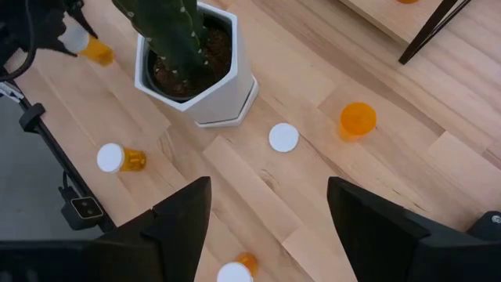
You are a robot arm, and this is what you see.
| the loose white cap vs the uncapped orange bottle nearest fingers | the uncapped orange bottle |
